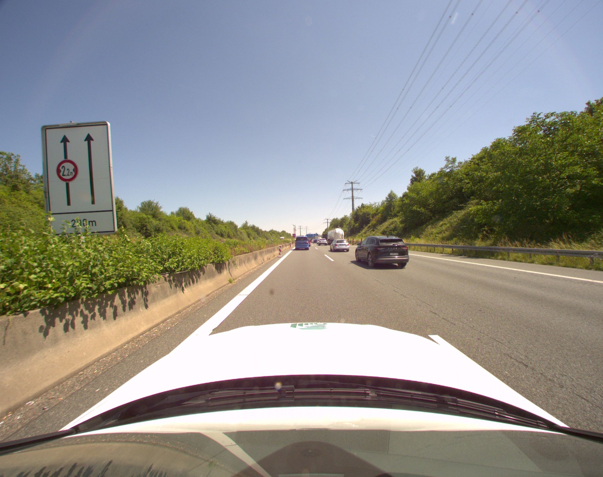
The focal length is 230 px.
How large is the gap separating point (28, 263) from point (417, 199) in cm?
3858

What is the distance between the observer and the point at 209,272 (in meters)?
6.63

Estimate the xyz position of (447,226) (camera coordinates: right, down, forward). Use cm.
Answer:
(1673, -119, 2659)

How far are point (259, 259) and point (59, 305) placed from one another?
37.1 ft

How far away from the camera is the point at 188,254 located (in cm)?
536

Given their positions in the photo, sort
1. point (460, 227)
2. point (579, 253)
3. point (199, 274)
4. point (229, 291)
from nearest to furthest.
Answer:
point (199, 274) → point (229, 291) → point (579, 253) → point (460, 227)

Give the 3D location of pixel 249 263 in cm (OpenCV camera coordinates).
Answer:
(-284, 134, 1151)

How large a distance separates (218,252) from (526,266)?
1397 centimetres

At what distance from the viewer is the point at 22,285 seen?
248 centimetres

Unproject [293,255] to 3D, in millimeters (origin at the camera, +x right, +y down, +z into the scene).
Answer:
(-1200, 1681, 21176)

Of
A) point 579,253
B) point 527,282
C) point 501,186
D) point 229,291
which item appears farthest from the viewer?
point 501,186

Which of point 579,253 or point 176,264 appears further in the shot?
point 579,253

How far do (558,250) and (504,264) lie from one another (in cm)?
255

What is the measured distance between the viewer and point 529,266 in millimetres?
10770

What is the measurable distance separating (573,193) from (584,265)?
921cm

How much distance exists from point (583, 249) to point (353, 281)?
37.5ft

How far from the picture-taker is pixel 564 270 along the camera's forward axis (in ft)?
30.9

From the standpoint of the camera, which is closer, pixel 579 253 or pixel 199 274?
pixel 199 274

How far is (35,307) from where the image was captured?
248 cm

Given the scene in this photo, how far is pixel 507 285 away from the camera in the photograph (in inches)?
268

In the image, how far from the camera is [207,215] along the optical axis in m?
71.0

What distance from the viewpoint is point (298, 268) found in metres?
11.4

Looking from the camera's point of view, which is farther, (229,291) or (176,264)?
(229,291)
